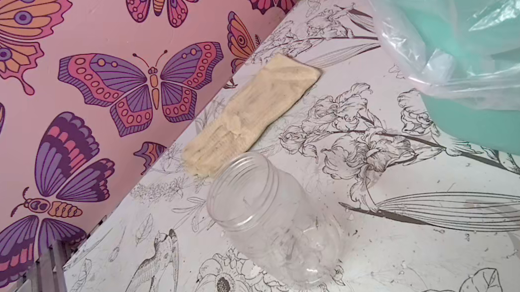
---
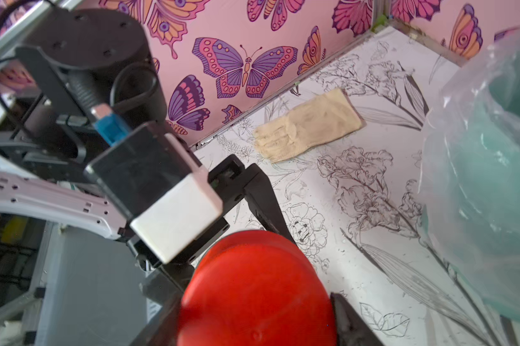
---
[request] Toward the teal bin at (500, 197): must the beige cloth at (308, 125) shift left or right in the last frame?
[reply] right
